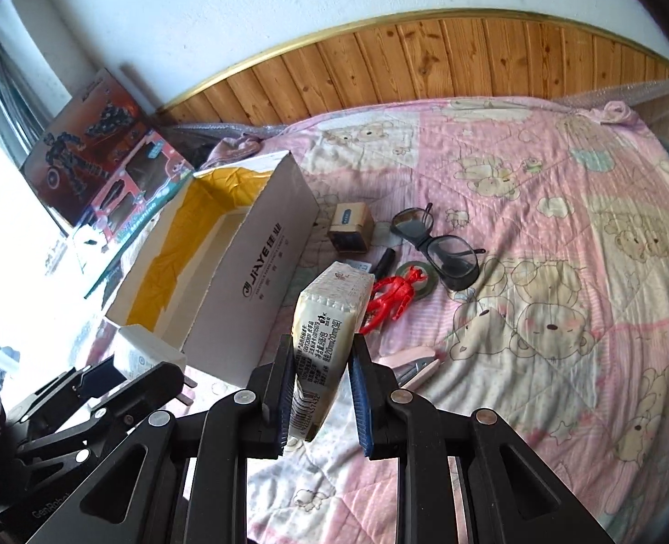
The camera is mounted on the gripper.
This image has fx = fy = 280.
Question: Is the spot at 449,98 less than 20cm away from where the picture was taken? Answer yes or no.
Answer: No.

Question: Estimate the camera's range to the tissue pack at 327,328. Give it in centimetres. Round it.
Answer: The depth is 10cm.

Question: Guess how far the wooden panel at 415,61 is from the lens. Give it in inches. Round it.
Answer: About 18in.

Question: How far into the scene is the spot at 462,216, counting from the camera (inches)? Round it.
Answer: Maybe 14in.

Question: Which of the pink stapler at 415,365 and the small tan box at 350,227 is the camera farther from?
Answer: The farther one is the small tan box.

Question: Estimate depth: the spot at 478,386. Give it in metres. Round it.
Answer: Estimated at 0.24m.

